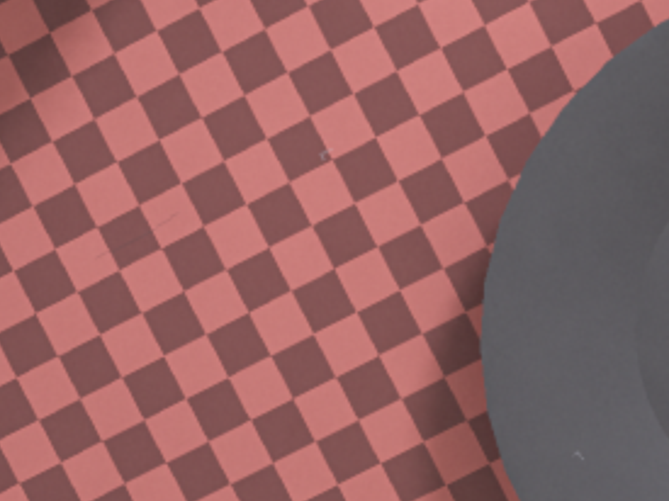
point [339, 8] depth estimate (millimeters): 267
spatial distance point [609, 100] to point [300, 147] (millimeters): 73
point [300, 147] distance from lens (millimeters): 272
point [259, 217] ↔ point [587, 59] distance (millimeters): 85
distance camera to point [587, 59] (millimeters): 260
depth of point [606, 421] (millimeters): 260
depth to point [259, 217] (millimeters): 275
